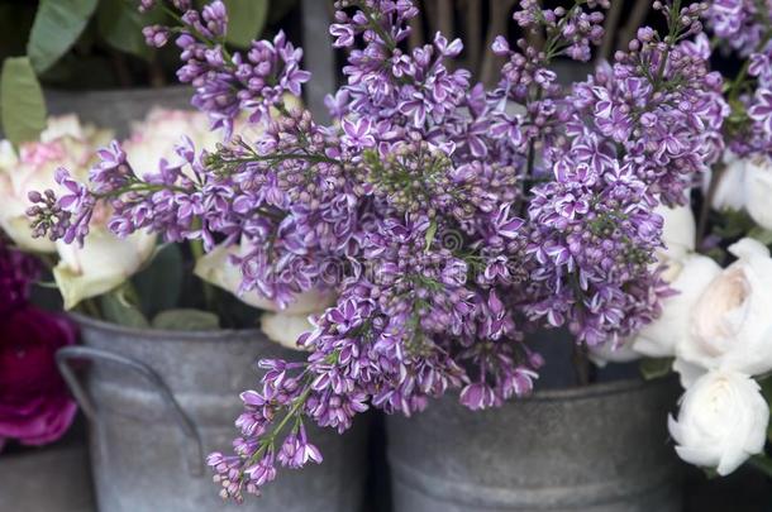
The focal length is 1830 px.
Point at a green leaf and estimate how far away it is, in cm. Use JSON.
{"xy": [161, 281], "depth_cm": 152.1}
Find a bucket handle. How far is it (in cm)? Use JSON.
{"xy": [149, 378], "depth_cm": 141.1}
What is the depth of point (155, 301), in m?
1.518
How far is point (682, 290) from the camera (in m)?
1.345
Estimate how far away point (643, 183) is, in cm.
118.8
